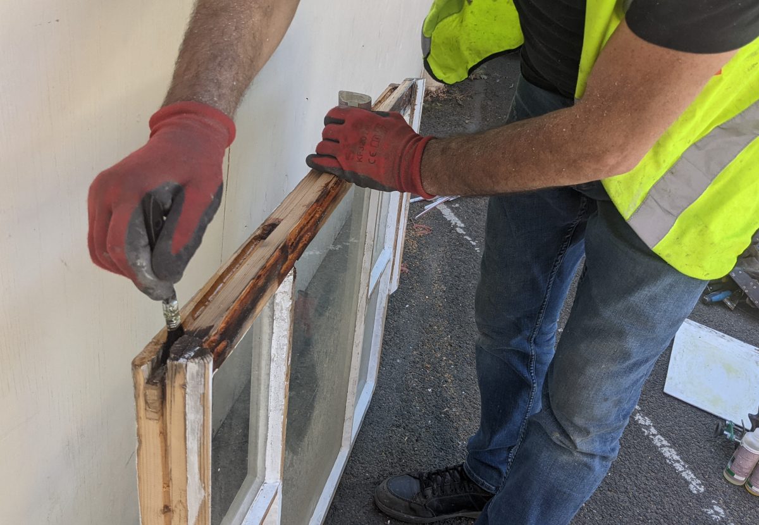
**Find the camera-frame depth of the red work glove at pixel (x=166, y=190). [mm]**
736mm

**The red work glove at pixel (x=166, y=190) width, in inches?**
3.6in

